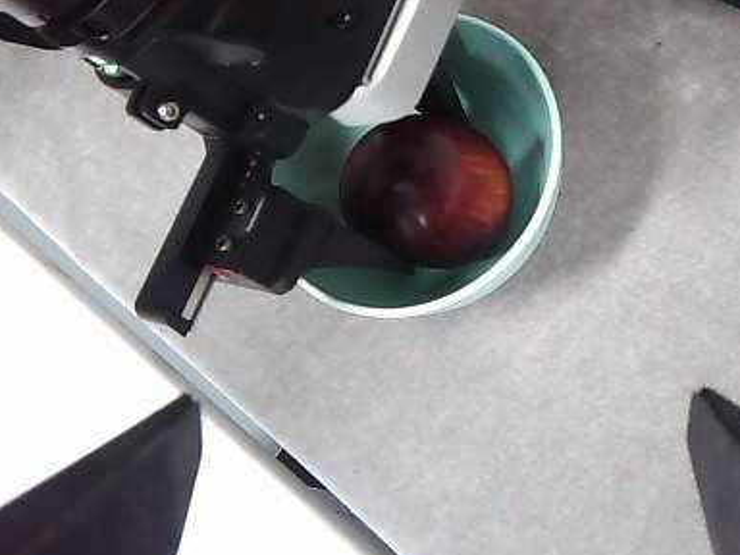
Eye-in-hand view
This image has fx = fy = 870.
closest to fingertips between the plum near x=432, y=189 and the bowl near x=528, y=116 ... The plum.
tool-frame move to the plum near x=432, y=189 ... Left: 0.5 cm, then down: 3.3 cm, then forward: 18.8 cm.
